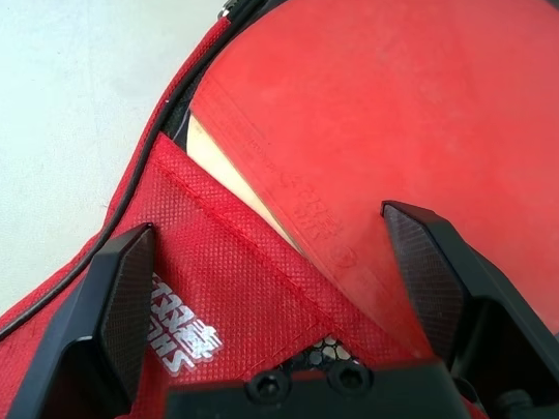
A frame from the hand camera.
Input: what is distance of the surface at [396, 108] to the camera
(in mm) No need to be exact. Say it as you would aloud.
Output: one hundred thirty-two millimetres
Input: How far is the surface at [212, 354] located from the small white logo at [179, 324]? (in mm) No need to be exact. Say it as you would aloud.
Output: twelve millimetres
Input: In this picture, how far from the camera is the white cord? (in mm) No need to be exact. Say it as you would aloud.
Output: not in view
